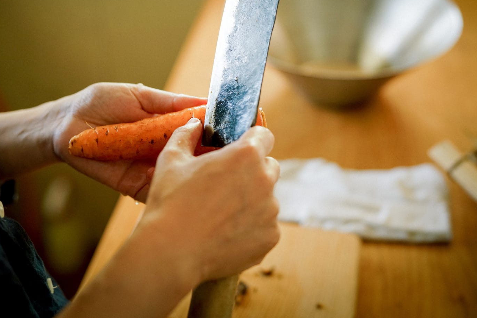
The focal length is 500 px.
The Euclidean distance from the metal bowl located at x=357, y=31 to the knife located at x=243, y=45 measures 36.2 cm.
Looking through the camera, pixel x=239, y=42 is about 36.8 cm away.
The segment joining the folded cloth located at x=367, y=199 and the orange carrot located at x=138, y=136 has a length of 24.6 cm.
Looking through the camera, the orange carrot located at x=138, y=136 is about 43.0 cm away.
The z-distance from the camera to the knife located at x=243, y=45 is 36.4 cm.
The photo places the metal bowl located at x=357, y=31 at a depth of 67.4 cm.
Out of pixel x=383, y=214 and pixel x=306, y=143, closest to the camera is pixel x=383, y=214.
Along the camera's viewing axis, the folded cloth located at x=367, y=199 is 51.2 cm out.
